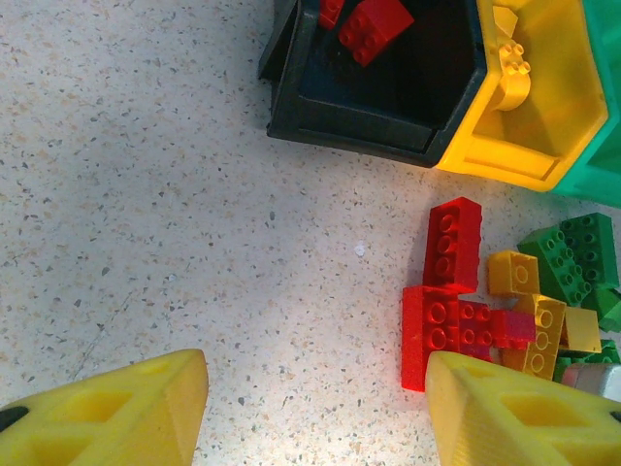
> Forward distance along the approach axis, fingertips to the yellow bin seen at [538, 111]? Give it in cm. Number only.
26.0
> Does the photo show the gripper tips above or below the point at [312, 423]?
above
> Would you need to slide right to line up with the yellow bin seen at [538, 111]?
yep
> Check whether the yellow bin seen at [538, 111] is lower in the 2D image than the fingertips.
nope
